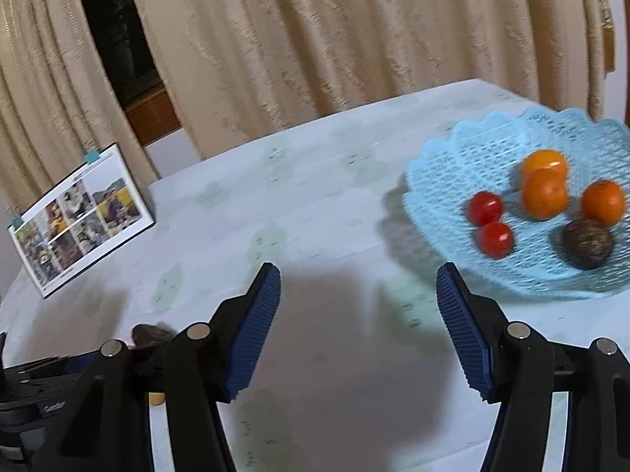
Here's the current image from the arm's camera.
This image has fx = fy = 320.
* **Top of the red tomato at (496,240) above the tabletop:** 24 mm
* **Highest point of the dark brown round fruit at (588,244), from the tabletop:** 27 mm
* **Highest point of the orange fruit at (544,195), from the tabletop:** 38 mm
